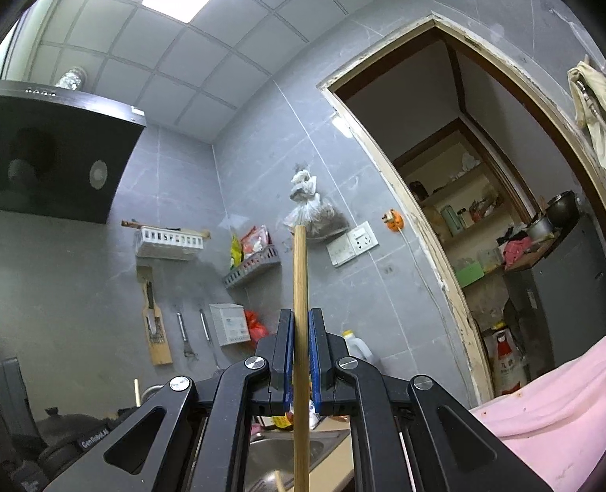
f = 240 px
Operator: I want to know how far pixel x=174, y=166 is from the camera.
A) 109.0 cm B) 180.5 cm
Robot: A
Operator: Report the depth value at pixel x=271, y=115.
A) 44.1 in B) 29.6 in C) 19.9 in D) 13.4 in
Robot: A
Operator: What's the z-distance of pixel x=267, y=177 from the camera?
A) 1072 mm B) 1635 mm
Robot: A
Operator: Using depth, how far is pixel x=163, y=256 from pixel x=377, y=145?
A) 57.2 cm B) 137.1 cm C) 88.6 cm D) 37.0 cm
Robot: C
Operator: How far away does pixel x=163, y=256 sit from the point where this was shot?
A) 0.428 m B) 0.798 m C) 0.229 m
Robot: B
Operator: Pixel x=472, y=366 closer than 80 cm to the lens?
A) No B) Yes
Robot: B
